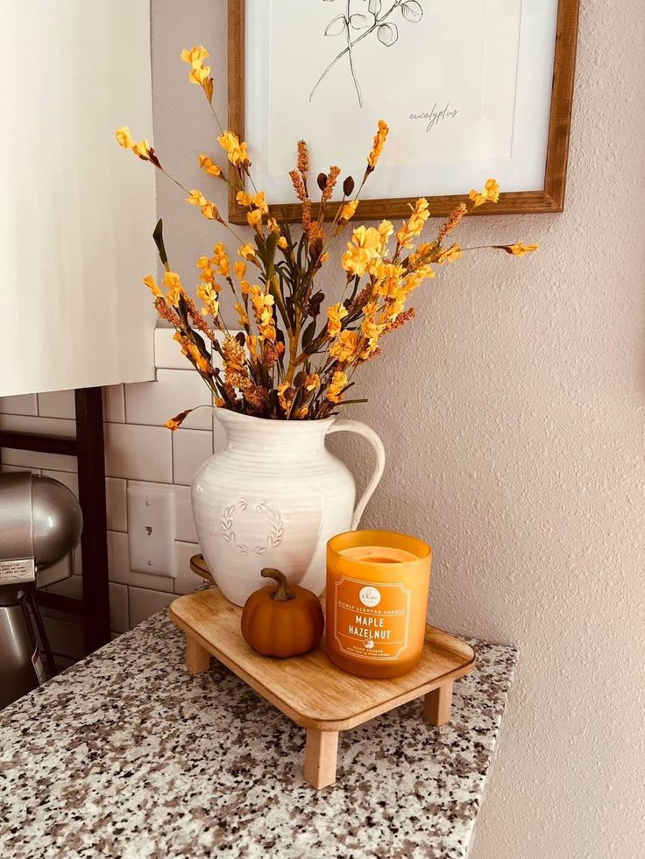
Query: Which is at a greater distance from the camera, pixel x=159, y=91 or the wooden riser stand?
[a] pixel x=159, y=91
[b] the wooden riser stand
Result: a
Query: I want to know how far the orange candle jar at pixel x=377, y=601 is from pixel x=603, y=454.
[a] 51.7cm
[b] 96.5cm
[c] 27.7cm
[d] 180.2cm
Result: c
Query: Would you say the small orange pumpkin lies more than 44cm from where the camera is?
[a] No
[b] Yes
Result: b
